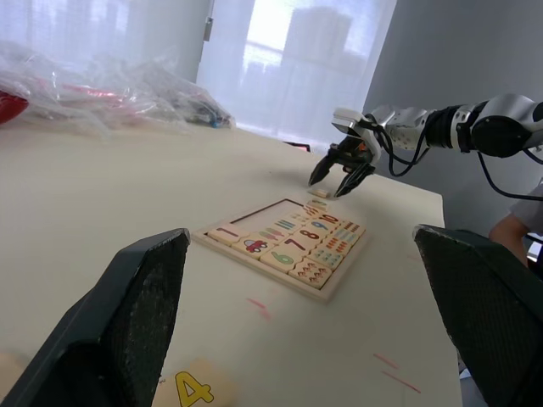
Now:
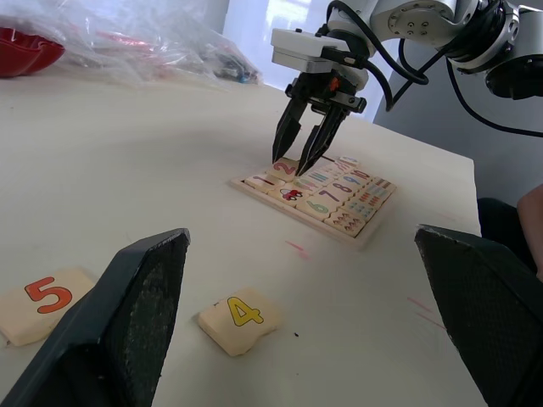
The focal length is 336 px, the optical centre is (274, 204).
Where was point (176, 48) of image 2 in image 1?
[146, 98]
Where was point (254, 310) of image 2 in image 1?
[204, 387]
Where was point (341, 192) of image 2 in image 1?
[308, 240]
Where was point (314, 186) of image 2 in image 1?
[280, 234]
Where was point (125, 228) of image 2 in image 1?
[69, 297]
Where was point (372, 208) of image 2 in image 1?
[340, 255]
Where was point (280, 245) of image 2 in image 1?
[240, 304]
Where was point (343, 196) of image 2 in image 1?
[309, 244]
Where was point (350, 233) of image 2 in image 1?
[315, 285]
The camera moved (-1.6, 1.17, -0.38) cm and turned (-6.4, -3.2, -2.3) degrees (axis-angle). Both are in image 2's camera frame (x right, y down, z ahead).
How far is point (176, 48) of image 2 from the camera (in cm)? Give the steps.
In image 1: (146, 98)
Lens distortion: small
With the camera's turn undone = (146, 98) rotated by (6.4, 3.2, 2.3) degrees = (167, 53)
Parallax in x = 167 − 176 = -9 px, too small to triangulate
Depth ≈ 66.2 cm
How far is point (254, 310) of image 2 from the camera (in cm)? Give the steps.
In image 1: (204, 387)
Lens distortion: small
With the camera's turn undone = (204, 387) rotated by (6.4, 3.2, 2.3) degrees = (220, 337)
Parallax in x = 220 − 254 = -34 px
Pixels from centre = 220 − 274 = -54 px
Depth = (focal length × move right − pixels from centre × move ahead) / parallax = (336 × (-1.6) − (-54) × (-0.38)) / (-34) = (-537.6 − 20.52) / (-34) = -558.12 / (-34) = 16.4 cm
